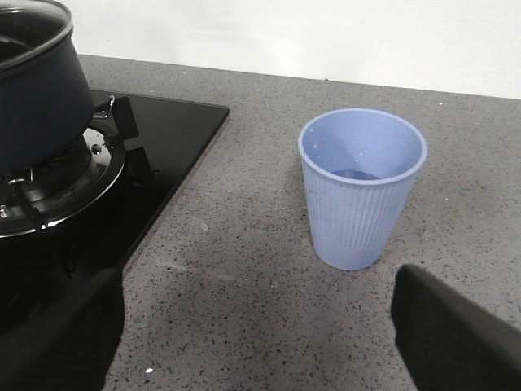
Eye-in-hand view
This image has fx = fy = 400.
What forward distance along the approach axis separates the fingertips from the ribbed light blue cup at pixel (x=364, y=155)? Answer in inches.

7.7

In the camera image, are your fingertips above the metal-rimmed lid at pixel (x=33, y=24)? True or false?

false

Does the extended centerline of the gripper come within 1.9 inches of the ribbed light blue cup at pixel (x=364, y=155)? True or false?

false

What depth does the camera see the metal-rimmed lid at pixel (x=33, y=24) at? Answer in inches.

14.3

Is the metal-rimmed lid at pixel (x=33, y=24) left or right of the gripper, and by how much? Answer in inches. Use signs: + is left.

8.0

